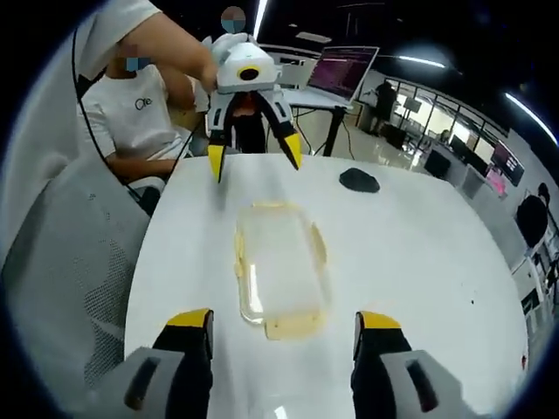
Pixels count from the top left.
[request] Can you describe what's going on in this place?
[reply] A white table stands in an office-like room, with a gripper's black and yellow fingers at the near edge and another white gripper with yellow tips held over the far side. A few things lie on the tabletop, and someone in a white T-shirt is sitting beyond it. Further back there are desks, a screen and bright windows.
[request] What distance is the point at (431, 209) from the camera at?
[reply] 40.4 cm
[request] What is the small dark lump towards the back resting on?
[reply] It is resting on the white table.
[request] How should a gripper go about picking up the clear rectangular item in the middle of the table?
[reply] Grip it gently by its opposite edges and lift it slowly, keeping it level.
